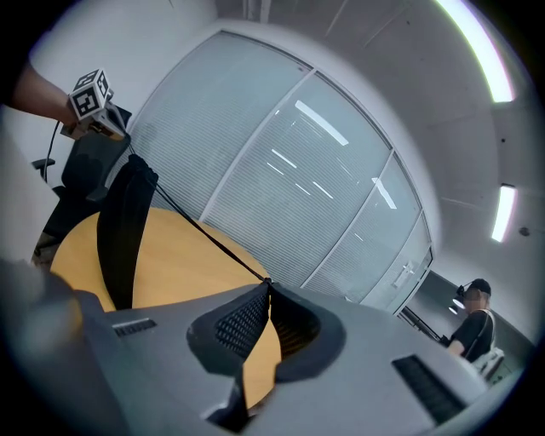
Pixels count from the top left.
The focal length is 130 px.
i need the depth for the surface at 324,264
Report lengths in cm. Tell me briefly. Approximately 114.0 centimeters.
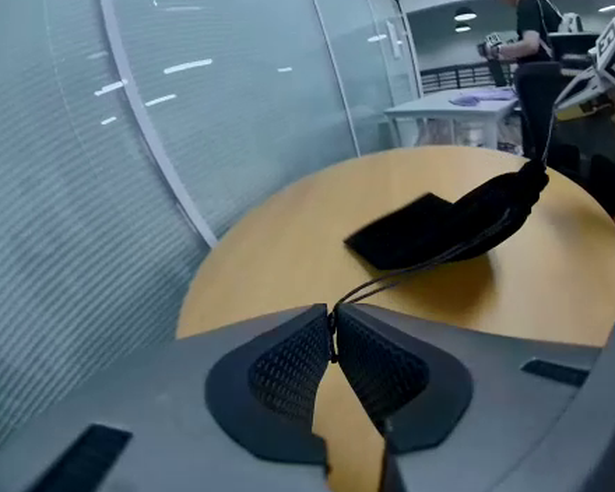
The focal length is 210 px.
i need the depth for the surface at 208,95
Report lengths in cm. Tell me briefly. Approximately 54.6 centimeters.
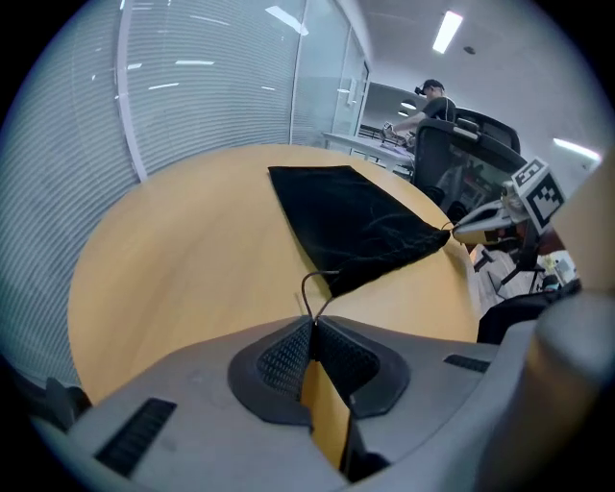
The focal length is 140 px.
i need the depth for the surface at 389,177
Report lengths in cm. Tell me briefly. Approximately 44.9 centimeters.
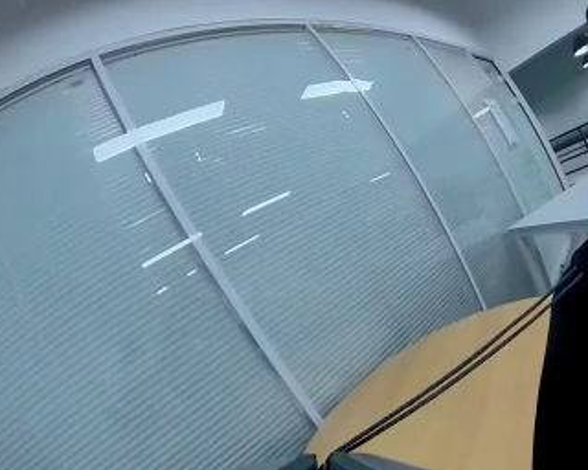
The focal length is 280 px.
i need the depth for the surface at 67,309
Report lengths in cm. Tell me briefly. Approximately 66.3 centimeters.
